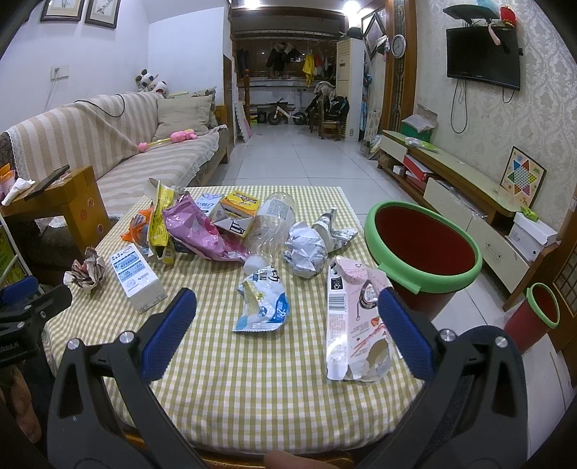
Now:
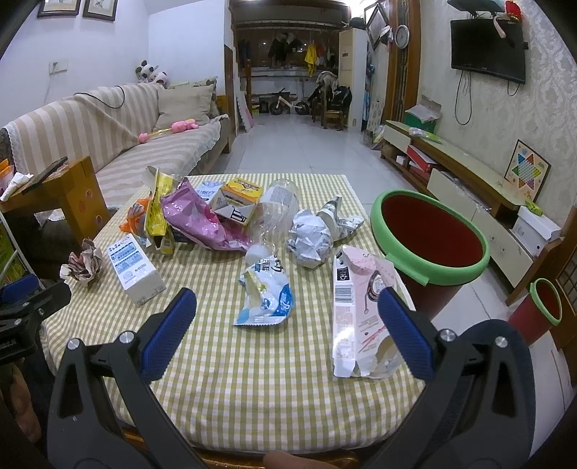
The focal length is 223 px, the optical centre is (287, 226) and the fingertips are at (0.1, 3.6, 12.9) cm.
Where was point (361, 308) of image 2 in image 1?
[353, 316]
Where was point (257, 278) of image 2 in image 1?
[255, 287]
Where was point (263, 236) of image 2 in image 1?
[260, 248]
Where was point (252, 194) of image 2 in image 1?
[250, 207]
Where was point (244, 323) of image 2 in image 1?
[242, 330]
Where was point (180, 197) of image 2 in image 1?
[181, 210]
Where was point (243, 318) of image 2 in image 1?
[241, 325]
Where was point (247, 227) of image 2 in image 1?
[245, 239]
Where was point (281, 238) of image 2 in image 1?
[277, 249]
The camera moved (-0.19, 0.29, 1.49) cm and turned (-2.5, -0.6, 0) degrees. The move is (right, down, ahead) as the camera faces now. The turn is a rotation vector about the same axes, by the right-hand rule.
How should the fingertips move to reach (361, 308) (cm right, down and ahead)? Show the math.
Same point in image 1: (353, 316)
Lens distortion: small
Corrected for the turn = (353, 316) rotated by (2.5, 0.6, 0) degrees = (354, 305)
Shift in x = 354 - 361 = -7 px, too small to triangulate
Depth ~ 20.9 cm
Right of the camera ~ 7.6 cm
Down from the camera ~ 8.5 cm
Offset = (right, down, depth) - fingertips = (7.6, 8.5, 20.9) - (0.1, 3.6, 12.9) = (7.5, 4.9, 8.0) cm
Would closing now pinch that exact spot? no
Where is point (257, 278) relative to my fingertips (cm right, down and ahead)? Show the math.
Same point in image 1: (255, 287)
Lens distortion: small
Corrected for the turn = (255, 287) rotated by (2.5, 0.6, 0) degrees = (258, 277)
Shift in x = 258 - 257 = 1 px, too small to triangulate
Depth ~ 24.0 cm
Right of the camera ~ -3.3 cm
Down from the camera ~ 5.8 cm
Offset = (right, down, depth) - fingertips = (-3.3, 5.8, 24.0) - (0.1, 3.6, 12.9) = (-3.4, 2.2, 11.1) cm
Would closing now pinch that exact spot? no
